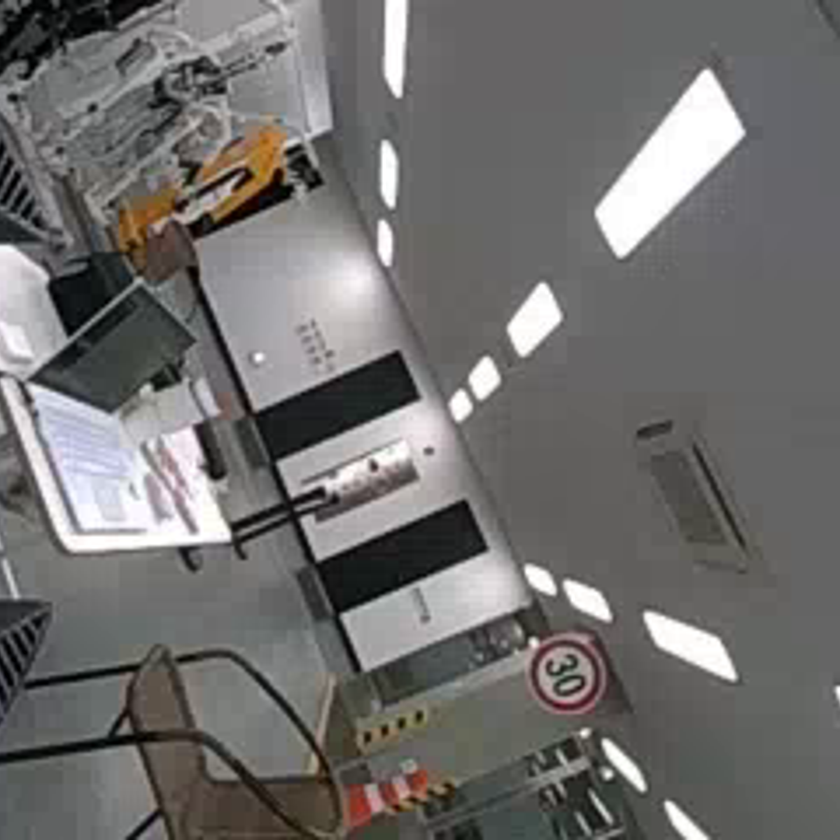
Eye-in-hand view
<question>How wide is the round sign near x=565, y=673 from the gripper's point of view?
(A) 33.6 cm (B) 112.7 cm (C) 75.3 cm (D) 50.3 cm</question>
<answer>D</answer>
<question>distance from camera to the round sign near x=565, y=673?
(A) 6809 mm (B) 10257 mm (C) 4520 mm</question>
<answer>C</answer>
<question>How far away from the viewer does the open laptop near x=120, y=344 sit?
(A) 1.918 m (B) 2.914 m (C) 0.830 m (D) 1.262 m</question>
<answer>D</answer>
